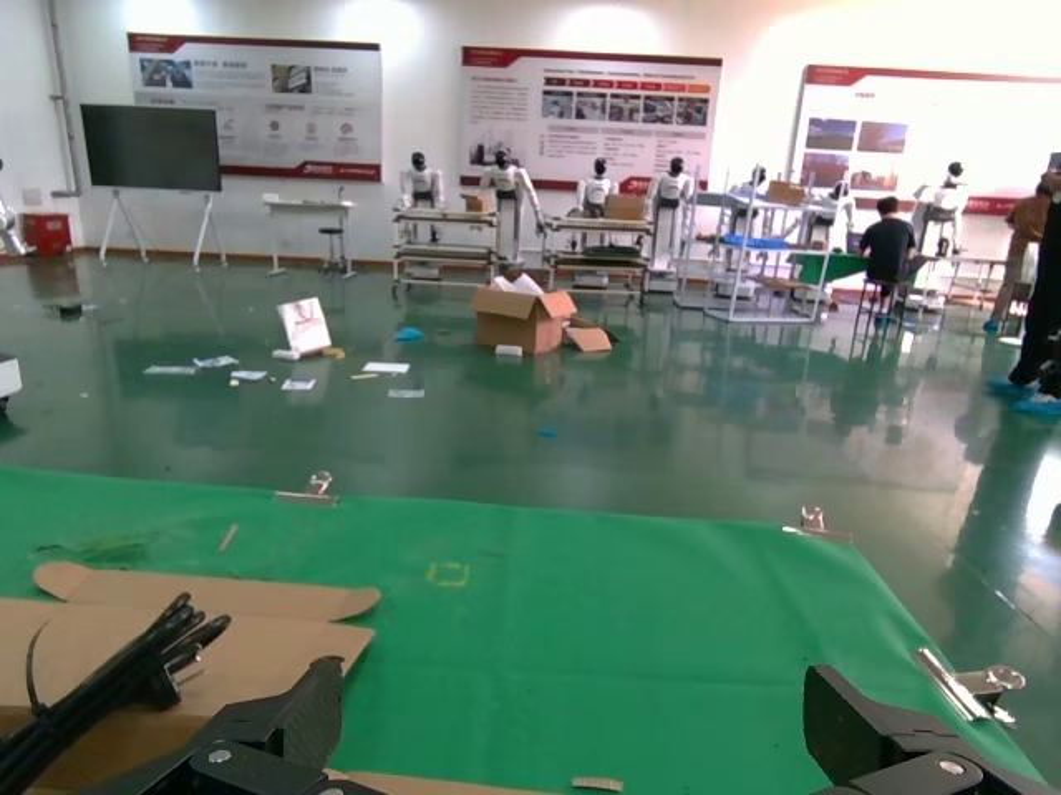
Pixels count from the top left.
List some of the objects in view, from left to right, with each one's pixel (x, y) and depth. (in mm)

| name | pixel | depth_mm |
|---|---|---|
| red box | [48, 234] | 7120 |
| flattened brown cardboard | [72, 582] | 578 |
| black flat-screen display | [128, 146] | 7165 |
| open cardboard box | [276, 630] | 528 |
| white metal rack | [413, 262] | 6627 |
| white humanoid robot | [421, 186] | 6697 |
| flattened brown cardboard | [534, 323] | 4201 |
| flattened brown cardboard | [587, 337] | 4529 |
| white humanoid robot | [670, 194] | 6432 |
| white humanoid robot | [937, 217] | 6197 |

